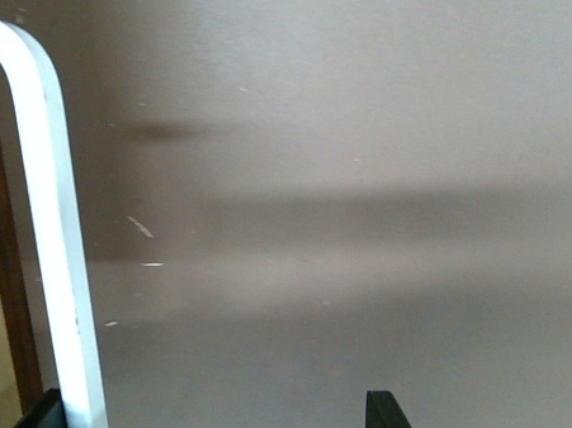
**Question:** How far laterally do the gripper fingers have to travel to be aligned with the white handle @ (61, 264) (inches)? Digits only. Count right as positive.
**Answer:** -1.6

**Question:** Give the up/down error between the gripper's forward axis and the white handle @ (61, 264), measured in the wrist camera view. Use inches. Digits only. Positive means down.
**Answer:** -2.1

